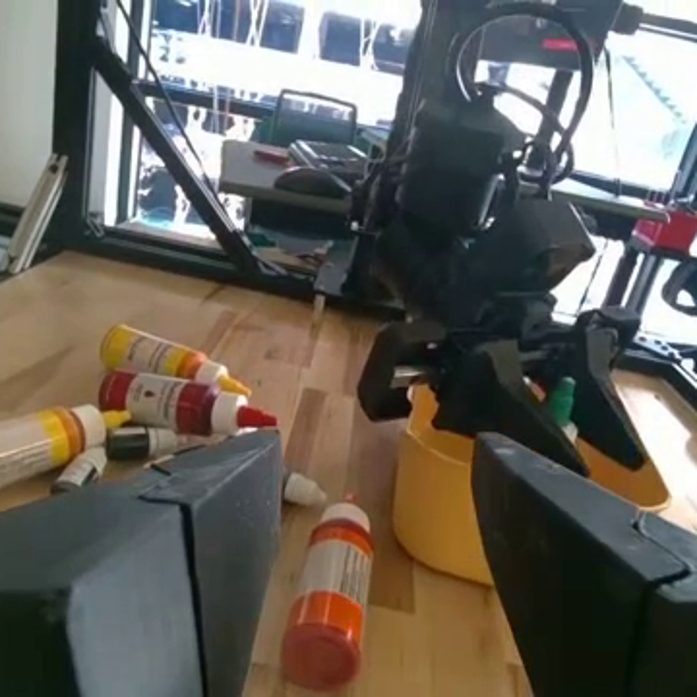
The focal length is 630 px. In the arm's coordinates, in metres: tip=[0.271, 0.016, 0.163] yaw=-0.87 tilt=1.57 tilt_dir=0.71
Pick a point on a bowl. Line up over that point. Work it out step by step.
Bowl: pixel (454, 498)
Going straight down, the gripper lands: below the image
Offset right in the image ≈ 0.081 m
Offset up in the image ≈ 0.186 m
Image right, in the arm's axes = (cos(yaw), sin(yaw)) = (cos(-0.87), sin(-0.87)) = (0.645, -0.764)
Image up, in the arm's axes = (-sin(yaw), cos(yaw)) = (0.764, 0.645)
Move = offset right * image right + offset up * image up = 0.081 * (0.645, -0.764) + 0.186 * (0.764, 0.645) = (0.194, 0.058) m
Goal = tip + move = (0.271, 0.016) + (0.194, 0.058) = (0.465, 0.074) m
Length of the move = sqrt(0.194^2 + 0.058^2) = 0.202 m
Lined up before the move (within 0.02 m)? 0.202 >= 0.02, so no
